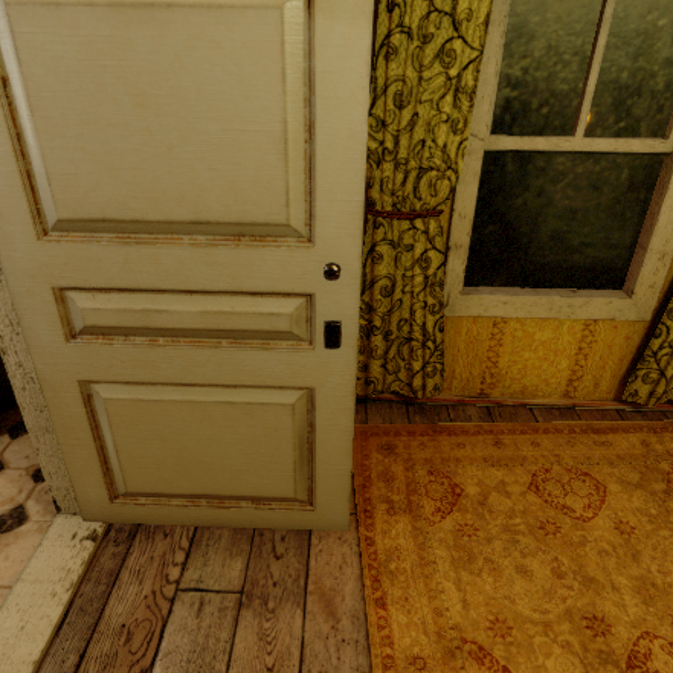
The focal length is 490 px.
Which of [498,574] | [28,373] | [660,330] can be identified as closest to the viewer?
[28,373]

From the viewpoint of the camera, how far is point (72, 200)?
4.49ft

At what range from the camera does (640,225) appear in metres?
2.35

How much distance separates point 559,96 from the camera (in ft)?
6.71

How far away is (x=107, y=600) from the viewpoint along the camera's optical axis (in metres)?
1.88

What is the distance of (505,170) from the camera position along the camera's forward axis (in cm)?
222

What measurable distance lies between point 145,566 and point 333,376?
3.61 ft

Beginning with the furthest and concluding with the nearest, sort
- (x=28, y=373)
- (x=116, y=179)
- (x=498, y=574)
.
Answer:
(x=498, y=574) > (x=28, y=373) > (x=116, y=179)

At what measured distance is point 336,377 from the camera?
169cm

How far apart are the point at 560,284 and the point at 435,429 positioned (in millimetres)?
998

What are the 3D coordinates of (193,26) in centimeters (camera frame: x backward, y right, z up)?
(-113, -35, 76)

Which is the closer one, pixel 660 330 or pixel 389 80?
pixel 389 80

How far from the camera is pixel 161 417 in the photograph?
1799mm

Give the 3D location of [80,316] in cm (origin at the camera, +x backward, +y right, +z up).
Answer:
(-158, -84, 7)

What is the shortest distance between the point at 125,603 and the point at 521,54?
2653 millimetres

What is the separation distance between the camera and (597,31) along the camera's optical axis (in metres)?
1.90

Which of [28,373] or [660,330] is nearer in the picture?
[28,373]

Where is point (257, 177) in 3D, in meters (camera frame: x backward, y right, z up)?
(-1.32, -0.22, 0.45)

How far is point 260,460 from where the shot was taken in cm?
190

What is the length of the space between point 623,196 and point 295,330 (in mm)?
1763

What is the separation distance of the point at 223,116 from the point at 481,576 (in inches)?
73.7

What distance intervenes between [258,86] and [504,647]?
6.36ft

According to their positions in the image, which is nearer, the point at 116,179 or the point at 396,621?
the point at 116,179
